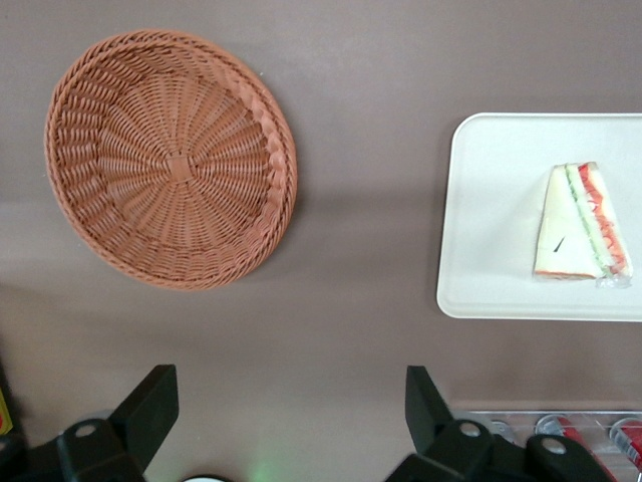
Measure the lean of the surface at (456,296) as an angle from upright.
89°

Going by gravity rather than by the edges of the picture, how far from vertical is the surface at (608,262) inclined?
44°

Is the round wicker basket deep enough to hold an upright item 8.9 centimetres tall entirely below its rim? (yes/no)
No

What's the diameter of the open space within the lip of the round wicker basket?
27.5 centimetres

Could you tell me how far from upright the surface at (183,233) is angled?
83°

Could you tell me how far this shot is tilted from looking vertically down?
18°

